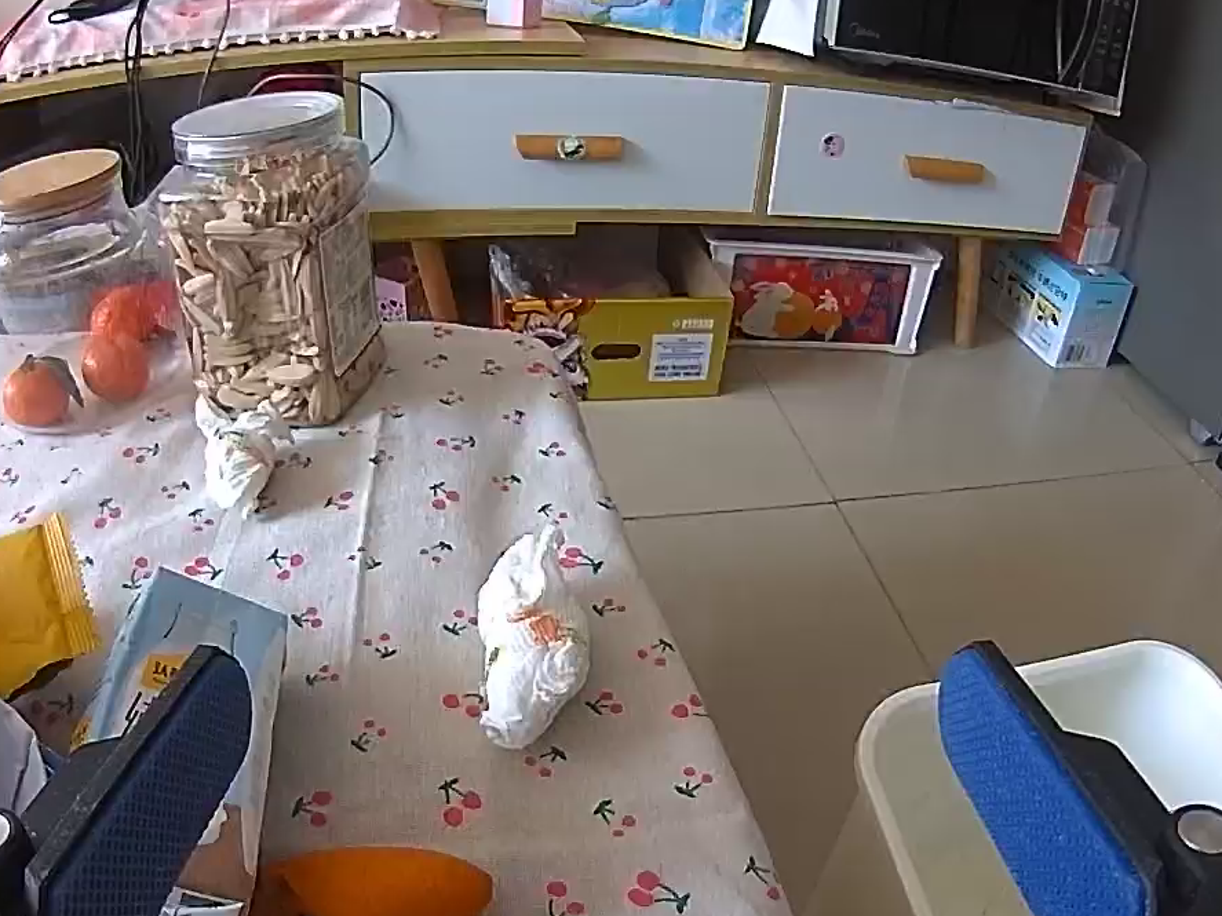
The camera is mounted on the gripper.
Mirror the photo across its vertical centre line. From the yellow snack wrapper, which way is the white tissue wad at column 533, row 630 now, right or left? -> left
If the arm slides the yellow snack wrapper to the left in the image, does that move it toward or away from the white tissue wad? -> away from
